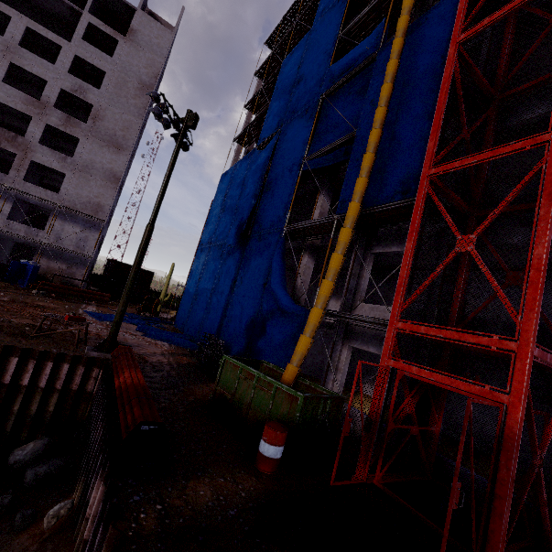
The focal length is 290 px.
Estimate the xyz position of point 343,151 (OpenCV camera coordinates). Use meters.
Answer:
(3.26, -5.96, 14.13)

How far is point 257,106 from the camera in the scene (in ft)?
102

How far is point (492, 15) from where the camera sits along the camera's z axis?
24.4 feet

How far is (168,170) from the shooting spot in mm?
13218

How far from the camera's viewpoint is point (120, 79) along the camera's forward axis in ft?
107

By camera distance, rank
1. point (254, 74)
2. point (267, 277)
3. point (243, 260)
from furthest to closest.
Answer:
point (254, 74)
point (243, 260)
point (267, 277)

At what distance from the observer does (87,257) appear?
30908 millimetres

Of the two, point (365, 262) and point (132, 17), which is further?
point (132, 17)

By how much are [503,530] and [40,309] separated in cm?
2252

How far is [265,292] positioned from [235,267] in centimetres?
522

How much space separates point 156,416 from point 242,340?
31.5 feet

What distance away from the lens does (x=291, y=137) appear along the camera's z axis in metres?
18.3

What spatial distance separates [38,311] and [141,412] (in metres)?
16.4

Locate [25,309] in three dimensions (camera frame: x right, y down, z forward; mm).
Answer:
(-14590, 2001, 17097)

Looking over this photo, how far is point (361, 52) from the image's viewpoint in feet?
47.4

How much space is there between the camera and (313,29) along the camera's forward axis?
20.9 m

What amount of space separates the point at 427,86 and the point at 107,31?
3742 cm

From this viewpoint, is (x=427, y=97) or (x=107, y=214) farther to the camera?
(x=107, y=214)

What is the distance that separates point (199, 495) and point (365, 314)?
857cm

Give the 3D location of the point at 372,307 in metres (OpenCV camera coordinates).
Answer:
(3.79, 1.25, 11.51)

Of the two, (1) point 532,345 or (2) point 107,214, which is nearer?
(1) point 532,345

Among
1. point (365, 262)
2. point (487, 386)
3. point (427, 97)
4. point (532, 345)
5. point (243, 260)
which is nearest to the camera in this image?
point (532, 345)

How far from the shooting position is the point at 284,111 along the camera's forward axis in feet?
68.4
